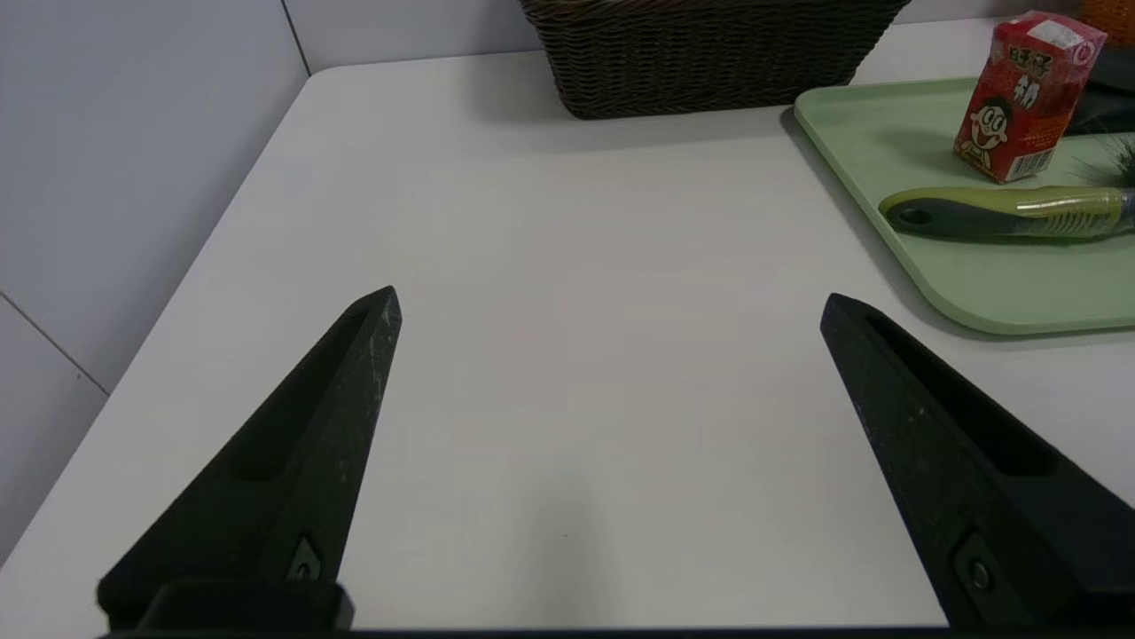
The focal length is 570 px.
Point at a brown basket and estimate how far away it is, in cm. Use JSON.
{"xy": [648, 56], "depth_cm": 41.8}
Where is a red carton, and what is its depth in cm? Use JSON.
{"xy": [1046, 47], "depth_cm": 31.8}
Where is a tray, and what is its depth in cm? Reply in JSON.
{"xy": [1026, 287], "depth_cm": 30.4}
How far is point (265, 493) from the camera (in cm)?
7.1
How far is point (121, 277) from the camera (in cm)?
32.9
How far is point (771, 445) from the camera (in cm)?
24.9
